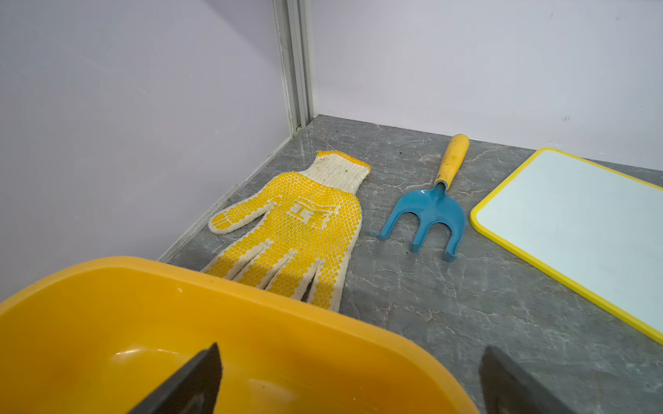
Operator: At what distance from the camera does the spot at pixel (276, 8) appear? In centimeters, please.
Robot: 40 cm from the camera.
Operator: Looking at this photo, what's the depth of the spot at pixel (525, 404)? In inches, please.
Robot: 3 in.
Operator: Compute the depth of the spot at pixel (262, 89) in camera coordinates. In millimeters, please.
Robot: That's 398 mm.
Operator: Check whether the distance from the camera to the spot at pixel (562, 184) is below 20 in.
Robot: yes
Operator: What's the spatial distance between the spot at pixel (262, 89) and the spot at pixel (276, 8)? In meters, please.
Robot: approx 0.11 m
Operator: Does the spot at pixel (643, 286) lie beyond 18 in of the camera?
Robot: no
